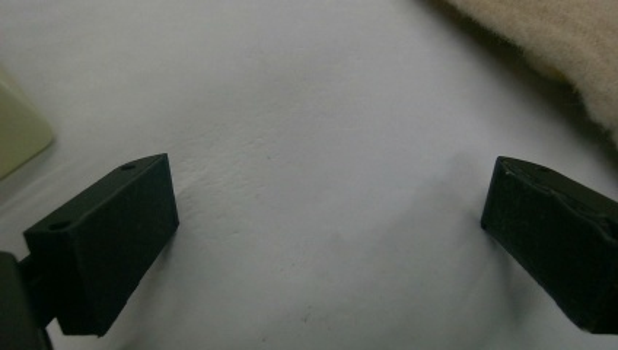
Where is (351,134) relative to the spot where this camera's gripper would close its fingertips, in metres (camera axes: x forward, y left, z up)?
(0.005, -0.010, 0.010)

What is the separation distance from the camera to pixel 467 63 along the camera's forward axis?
129 mm

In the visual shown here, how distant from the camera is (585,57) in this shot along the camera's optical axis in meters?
0.107

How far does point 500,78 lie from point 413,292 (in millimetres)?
93

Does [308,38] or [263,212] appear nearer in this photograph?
[263,212]

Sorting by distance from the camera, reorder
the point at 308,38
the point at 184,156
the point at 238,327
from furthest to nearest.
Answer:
the point at 308,38 > the point at 184,156 > the point at 238,327

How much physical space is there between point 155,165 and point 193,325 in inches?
1.78

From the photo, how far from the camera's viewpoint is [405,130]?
0.114 m

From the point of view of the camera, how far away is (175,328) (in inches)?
3.40

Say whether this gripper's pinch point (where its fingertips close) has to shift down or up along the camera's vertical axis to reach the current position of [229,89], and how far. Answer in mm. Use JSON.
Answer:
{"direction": "up", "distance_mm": 28}

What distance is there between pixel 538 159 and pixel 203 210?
0.116 metres

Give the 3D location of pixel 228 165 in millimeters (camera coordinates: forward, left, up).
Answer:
(106, 27, 3)

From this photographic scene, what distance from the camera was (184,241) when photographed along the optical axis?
0.096 meters

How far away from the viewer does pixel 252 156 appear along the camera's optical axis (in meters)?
0.108

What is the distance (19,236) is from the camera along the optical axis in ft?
0.312

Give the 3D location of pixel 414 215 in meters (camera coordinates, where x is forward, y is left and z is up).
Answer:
(0.101, -0.034, -0.013)

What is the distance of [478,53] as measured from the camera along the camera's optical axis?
0.131 m

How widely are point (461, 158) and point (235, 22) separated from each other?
0.105m

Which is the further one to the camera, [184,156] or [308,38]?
[308,38]

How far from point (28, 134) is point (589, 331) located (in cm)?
15.1

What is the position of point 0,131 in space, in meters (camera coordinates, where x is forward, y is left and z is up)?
(0.091, 0.090, 0.013)

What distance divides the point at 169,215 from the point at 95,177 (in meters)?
0.039

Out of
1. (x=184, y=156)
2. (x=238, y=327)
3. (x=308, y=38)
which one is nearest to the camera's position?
(x=238, y=327)

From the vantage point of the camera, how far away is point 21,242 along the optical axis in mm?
94

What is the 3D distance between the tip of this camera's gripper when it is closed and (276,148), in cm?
1.7

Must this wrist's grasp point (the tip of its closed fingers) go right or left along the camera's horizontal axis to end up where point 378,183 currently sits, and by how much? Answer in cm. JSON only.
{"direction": "right", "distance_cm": 1.8}

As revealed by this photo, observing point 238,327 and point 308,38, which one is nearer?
point 238,327
